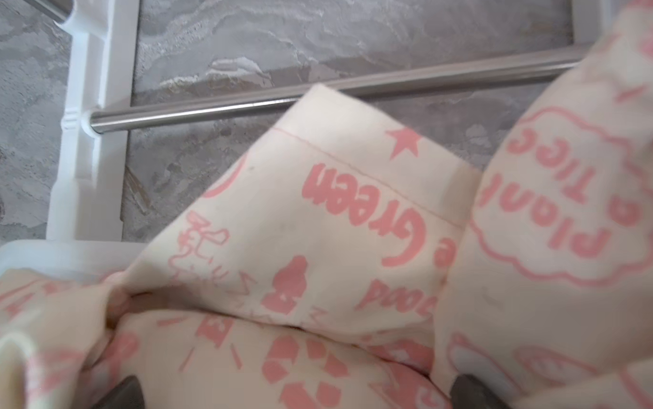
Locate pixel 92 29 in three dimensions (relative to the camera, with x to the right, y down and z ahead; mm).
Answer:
(-190, -132, 248)

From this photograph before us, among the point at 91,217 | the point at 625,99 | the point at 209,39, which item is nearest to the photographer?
the point at 625,99

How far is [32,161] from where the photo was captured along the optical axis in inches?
12.01

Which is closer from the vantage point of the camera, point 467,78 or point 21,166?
point 467,78

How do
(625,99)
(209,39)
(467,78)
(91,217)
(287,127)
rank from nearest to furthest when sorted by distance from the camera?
1. (625,99)
2. (287,127)
3. (467,78)
4. (91,217)
5. (209,39)

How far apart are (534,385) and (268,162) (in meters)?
0.09

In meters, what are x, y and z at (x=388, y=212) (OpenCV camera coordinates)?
(0.019, 0.002, 0.103)

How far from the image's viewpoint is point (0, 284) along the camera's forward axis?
3.89 inches

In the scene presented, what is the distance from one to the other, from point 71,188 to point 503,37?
1.035ft

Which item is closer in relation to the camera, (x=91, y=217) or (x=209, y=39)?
(x=91, y=217)

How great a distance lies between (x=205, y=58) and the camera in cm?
26.3

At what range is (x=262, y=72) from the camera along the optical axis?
0.24 m

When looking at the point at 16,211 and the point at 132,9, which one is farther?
the point at 16,211

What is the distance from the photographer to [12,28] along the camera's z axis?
1.112 feet

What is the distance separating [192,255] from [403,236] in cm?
6.7

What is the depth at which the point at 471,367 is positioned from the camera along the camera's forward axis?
91 millimetres

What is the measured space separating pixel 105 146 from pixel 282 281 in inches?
9.05

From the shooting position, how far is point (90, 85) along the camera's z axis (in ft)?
0.81

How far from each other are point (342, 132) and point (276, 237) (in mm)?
37

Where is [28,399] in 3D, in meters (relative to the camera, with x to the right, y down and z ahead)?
(-0.075, 0.046, 0.074)

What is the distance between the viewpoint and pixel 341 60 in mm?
229

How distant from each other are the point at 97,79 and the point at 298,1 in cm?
17.3

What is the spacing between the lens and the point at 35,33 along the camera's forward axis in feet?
1.07
